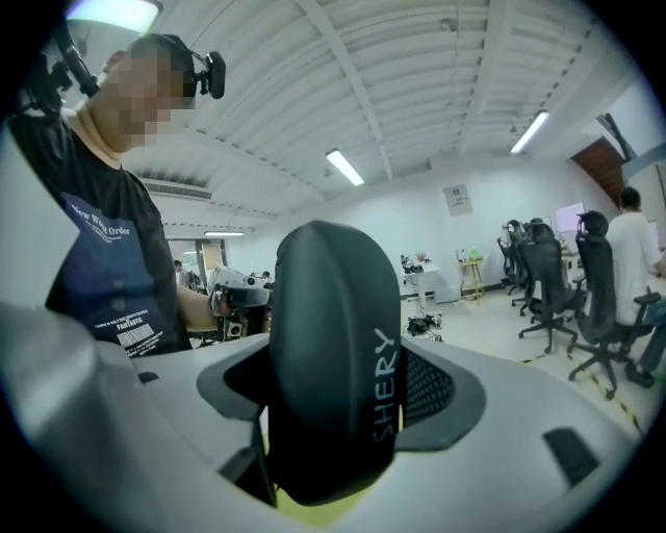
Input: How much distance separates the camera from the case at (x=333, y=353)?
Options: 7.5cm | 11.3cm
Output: 7.5cm
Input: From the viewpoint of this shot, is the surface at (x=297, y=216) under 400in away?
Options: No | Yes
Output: Yes
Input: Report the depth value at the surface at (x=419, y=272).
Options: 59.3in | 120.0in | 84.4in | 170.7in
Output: 84.4in
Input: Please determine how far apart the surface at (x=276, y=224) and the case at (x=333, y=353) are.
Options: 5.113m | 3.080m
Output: 5.113m
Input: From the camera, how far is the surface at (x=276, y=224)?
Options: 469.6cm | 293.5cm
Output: 469.6cm
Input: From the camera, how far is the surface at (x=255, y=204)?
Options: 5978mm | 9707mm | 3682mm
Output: 3682mm
